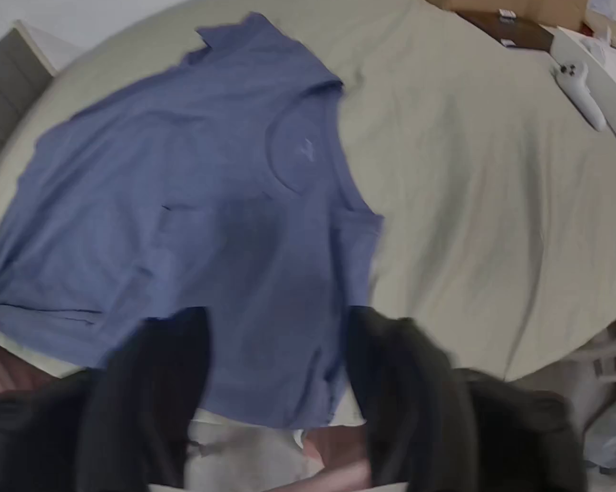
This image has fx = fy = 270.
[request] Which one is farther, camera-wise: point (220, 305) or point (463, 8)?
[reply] point (463, 8)
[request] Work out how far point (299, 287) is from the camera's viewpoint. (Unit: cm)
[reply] about 20.6 centimetres
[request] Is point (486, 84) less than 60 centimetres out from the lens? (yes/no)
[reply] yes
